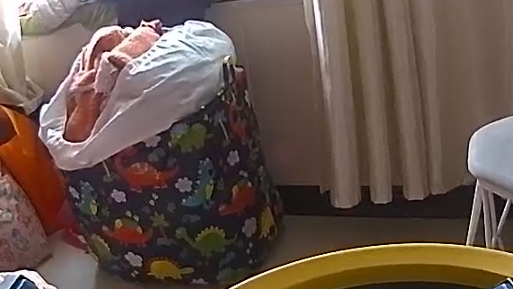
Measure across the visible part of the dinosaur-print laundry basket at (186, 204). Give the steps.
True span ≈ 51.2 cm
Edge pixels: (98, 261), (262, 152)
Span in pixels = √((262 − 98)² + (261 − 152)²) = 197 px
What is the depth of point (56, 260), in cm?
155.3
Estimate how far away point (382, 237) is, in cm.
140.5
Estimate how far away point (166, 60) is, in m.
1.194
